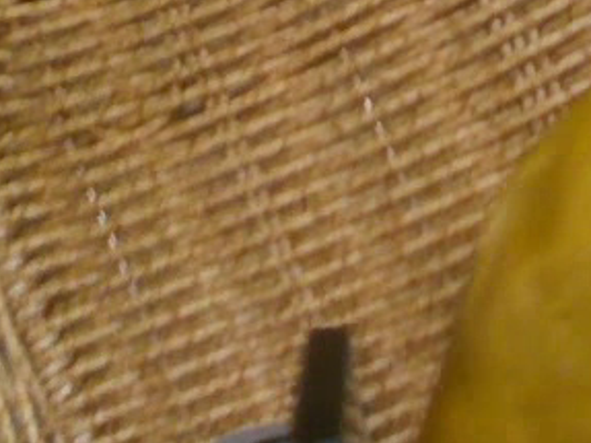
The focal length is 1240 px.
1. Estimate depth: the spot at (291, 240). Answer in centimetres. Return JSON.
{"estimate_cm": 24.3}
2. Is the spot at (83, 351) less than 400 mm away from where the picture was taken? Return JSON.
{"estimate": true}
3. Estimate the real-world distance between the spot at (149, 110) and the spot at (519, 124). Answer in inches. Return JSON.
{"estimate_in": 3.0}
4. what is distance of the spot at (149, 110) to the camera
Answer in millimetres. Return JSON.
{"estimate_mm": 252}
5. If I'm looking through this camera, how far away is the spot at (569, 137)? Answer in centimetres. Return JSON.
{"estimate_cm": 17.7}
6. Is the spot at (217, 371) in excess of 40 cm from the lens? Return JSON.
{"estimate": false}
